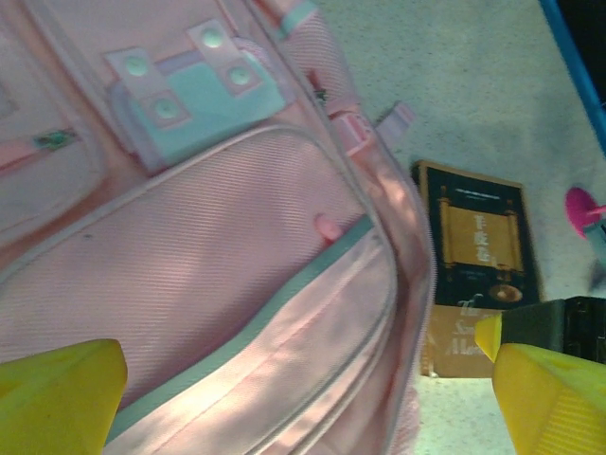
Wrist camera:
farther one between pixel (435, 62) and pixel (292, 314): pixel (435, 62)
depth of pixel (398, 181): 301 millimetres
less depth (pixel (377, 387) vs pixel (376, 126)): pixel (377, 387)
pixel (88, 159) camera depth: 207 millimetres
